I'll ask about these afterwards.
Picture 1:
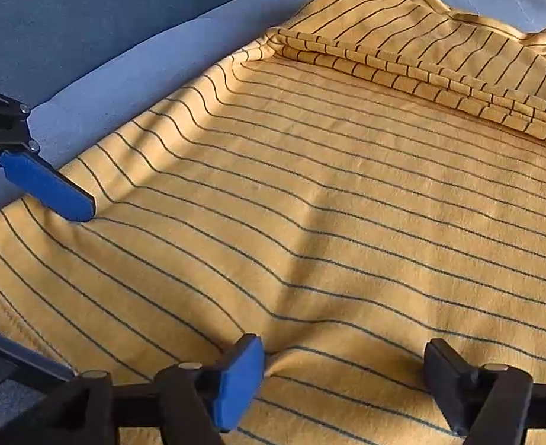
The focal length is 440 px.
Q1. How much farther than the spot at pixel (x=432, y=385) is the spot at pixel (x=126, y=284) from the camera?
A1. 6.3 centimetres

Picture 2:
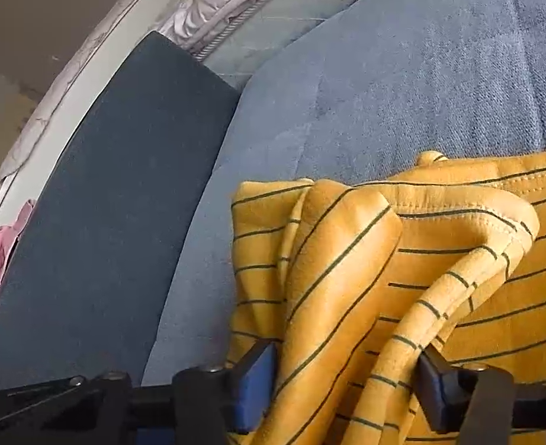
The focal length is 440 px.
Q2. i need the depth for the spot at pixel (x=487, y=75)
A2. 23.0 centimetres

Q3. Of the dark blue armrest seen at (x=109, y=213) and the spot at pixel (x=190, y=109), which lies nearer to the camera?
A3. the dark blue armrest seen at (x=109, y=213)

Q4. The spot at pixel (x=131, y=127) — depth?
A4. 49.3 centimetres

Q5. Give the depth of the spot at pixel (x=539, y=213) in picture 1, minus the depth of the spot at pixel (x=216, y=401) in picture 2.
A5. 12.3 centimetres

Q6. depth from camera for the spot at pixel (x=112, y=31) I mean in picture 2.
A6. 197.7 centimetres

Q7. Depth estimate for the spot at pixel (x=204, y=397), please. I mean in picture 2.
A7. 8.0 centimetres

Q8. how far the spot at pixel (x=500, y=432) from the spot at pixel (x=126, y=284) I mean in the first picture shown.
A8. 16.5 centimetres

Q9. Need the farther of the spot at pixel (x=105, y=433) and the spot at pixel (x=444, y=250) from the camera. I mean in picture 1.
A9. the spot at pixel (x=444, y=250)

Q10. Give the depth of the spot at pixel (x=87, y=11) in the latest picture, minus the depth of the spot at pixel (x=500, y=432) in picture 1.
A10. 271.2 centimetres

